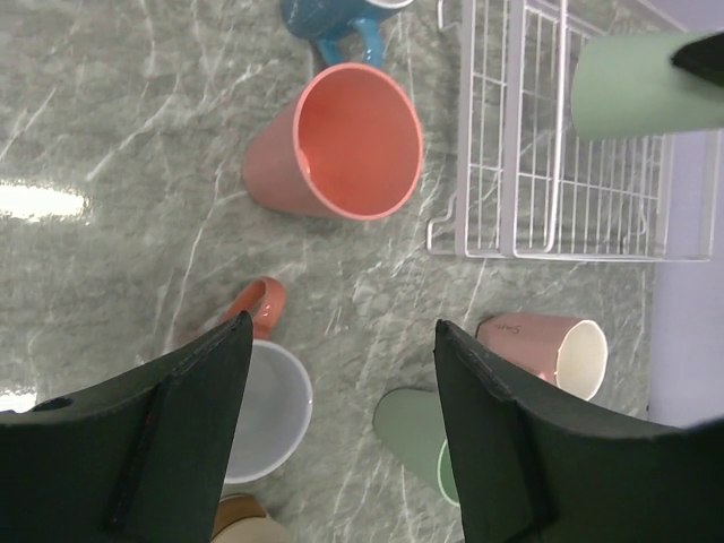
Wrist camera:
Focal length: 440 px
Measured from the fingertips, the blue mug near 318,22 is 26.4 cm away.
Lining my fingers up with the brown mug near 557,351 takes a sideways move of 18.0 cm to the right.
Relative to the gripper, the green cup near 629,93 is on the right.
